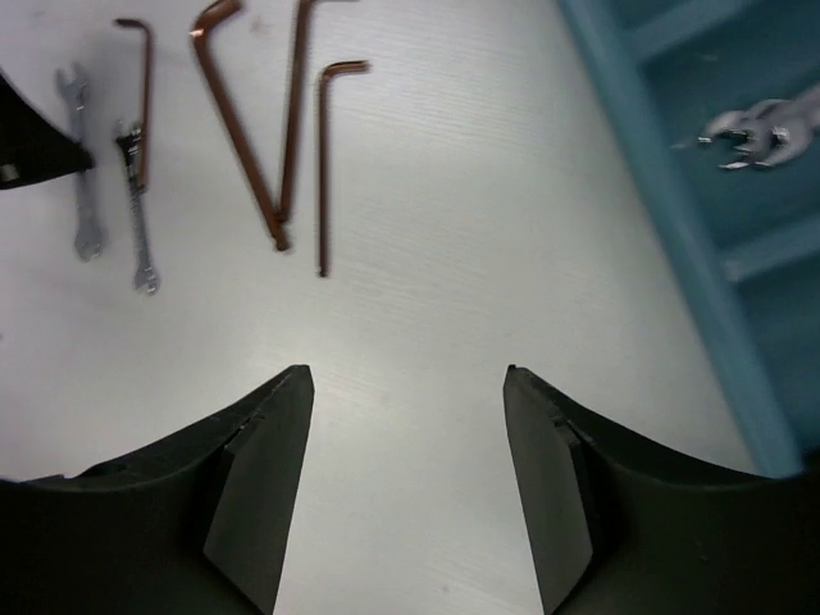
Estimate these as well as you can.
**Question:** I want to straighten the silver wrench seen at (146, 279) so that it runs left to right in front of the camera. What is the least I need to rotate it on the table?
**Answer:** 85°

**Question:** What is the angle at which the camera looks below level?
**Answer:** 74°

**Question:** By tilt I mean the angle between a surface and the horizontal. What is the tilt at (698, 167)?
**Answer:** 1°

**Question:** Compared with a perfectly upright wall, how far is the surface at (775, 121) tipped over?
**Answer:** 89°

